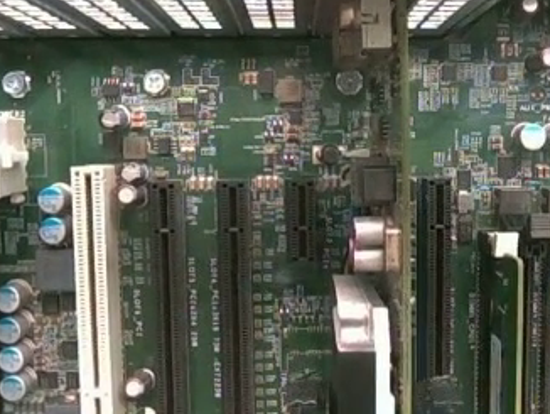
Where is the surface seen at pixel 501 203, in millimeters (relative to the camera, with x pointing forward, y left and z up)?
(201, -70, 1)

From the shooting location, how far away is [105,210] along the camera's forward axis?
19.8 cm

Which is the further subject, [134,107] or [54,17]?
[134,107]

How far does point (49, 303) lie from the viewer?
0.212m

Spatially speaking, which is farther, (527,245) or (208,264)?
(208,264)

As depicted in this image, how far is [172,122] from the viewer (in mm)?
207

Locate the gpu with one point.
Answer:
[361,362]

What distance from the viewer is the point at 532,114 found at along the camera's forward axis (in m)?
0.201

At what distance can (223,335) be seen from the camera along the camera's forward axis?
21.1cm

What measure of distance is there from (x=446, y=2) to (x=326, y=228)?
0.263 feet

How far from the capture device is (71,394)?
0.707ft

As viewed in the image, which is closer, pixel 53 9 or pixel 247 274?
pixel 53 9

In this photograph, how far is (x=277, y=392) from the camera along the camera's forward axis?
212 mm

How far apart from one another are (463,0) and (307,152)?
7.0 cm

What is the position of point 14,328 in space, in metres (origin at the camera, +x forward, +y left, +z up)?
(0.207, 0.078, -0.037)

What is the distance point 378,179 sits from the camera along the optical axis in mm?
146

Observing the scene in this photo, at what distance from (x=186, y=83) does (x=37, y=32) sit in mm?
44

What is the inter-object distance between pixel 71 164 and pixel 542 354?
15.9cm
